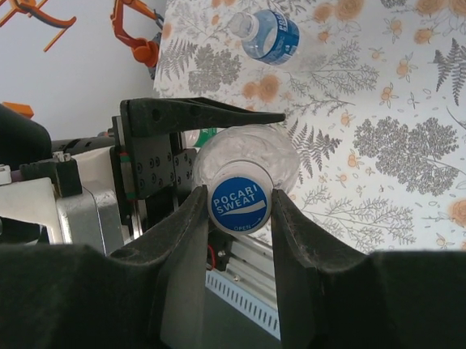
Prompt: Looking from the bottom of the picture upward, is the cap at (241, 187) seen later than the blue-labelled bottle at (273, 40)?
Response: No.

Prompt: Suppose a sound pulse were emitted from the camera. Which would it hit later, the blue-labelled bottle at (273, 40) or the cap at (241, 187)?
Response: The blue-labelled bottle.

